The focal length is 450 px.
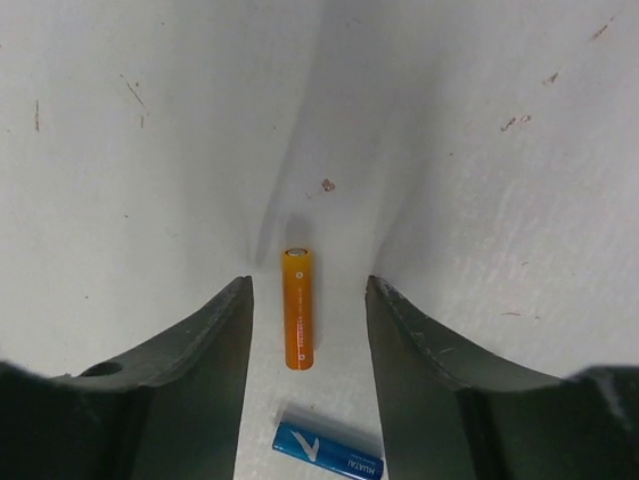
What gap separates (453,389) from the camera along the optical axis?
0.06 metres

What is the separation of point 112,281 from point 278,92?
0.10 meters

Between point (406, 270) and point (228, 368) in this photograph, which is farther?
point (406, 270)

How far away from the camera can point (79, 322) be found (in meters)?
0.18

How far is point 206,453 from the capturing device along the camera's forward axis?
8.8cm

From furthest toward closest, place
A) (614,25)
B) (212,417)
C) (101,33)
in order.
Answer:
(101,33), (614,25), (212,417)

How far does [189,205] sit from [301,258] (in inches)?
1.73

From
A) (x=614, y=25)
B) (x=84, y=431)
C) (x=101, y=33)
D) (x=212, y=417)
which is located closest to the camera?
(x=84, y=431)

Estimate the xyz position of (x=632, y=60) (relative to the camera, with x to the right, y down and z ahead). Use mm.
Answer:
(85, -48, 120)

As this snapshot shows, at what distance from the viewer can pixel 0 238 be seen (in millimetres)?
171

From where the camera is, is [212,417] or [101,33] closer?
[212,417]

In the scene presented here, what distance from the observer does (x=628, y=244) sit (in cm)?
13.5

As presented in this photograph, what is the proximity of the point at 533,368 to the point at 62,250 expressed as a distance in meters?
0.18

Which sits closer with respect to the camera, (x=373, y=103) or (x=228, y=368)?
(x=228, y=368)

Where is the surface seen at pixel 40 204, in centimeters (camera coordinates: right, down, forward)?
(-10.4, -1.3, 16.3)

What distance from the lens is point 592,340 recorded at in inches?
5.74

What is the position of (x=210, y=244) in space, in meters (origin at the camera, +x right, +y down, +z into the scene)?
(-0.039, 0.002, 0.157)

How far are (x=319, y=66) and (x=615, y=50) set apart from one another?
0.08 m

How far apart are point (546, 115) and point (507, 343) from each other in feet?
0.24

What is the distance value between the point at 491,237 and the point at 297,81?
0.08m

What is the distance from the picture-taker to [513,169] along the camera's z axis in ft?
0.44

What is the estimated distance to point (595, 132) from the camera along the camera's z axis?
0.416ft

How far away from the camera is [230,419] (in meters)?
0.11
